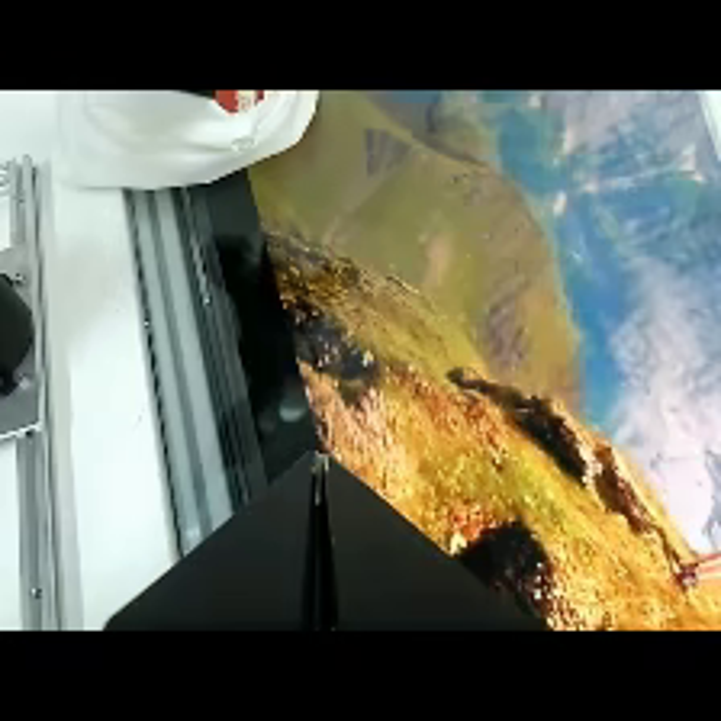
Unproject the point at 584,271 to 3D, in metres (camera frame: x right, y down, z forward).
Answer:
(0.203, -0.094, 0.555)

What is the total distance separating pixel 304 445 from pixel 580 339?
21.1 cm

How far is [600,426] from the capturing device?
48.9 cm

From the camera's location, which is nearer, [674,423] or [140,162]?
[674,423]

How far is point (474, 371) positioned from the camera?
0.54 meters

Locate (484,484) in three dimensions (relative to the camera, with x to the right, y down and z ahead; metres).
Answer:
(0.114, 0.058, 0.490)

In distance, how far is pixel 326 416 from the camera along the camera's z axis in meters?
0.54

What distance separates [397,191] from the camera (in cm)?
64.3

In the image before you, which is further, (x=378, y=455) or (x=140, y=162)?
(x=140, y=162)

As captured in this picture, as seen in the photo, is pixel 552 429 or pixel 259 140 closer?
pixel 552 429

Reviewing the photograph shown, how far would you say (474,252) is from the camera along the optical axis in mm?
592

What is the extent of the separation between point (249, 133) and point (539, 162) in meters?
0.27

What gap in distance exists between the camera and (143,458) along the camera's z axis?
54.9 centimetres

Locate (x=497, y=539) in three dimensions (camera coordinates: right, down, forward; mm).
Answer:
(117, 90, 469)

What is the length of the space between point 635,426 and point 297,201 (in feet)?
1.14

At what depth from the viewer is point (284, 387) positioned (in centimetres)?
55.6

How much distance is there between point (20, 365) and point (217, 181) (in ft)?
0.81

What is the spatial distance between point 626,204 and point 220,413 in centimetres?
35.3

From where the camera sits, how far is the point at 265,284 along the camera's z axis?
0.61m

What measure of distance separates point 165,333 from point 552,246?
315 millimetres

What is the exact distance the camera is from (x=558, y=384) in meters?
0.51
